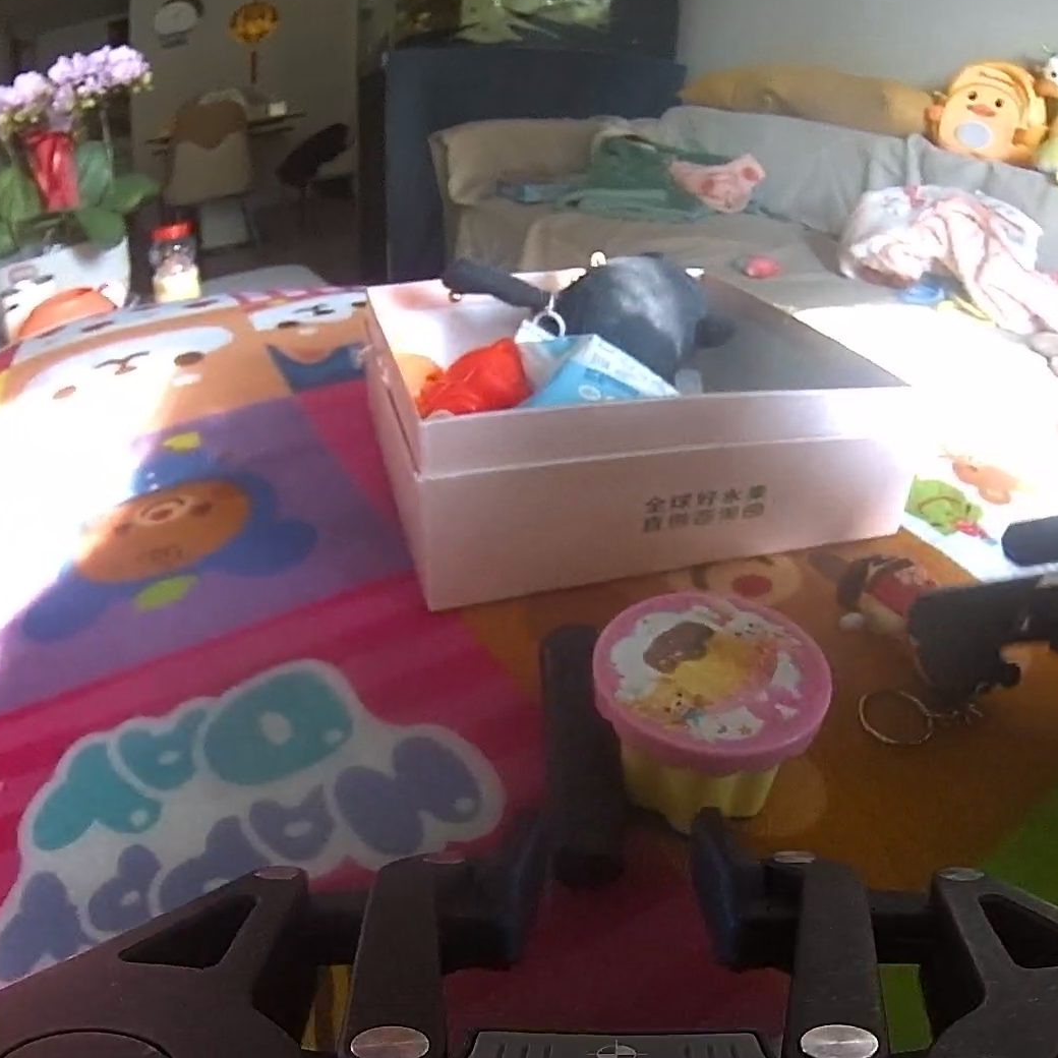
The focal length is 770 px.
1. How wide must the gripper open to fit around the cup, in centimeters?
5.0
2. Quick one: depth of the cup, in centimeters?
15.6
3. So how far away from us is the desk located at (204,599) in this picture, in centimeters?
25.0
